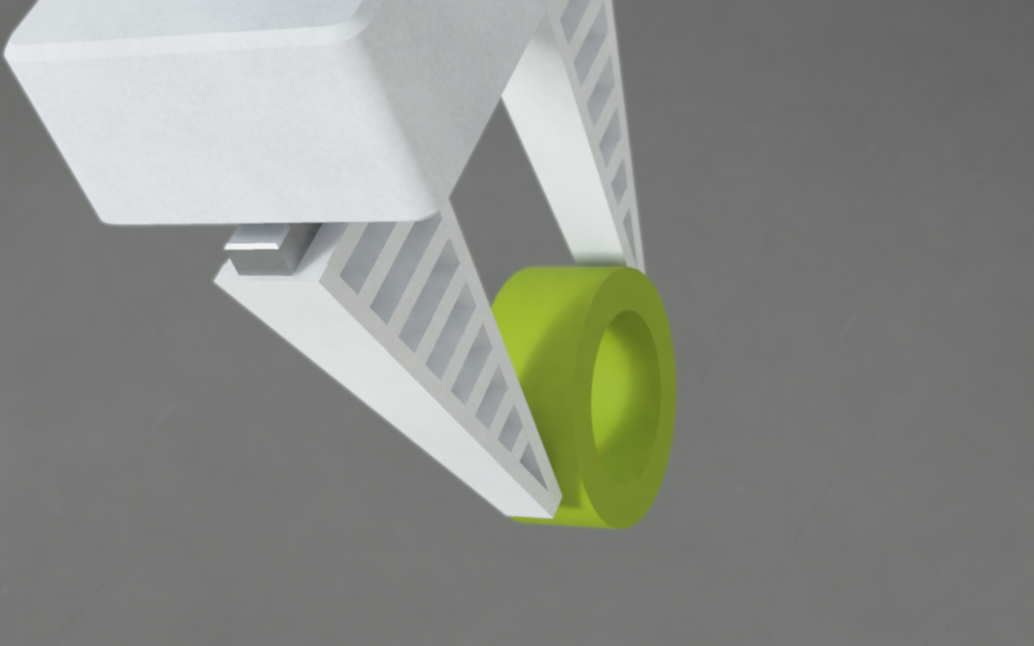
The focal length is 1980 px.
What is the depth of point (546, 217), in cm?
66.0
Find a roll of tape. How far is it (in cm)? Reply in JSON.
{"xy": [625, 385], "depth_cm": 37.6}
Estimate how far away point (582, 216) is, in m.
0.36
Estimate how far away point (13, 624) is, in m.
0.57
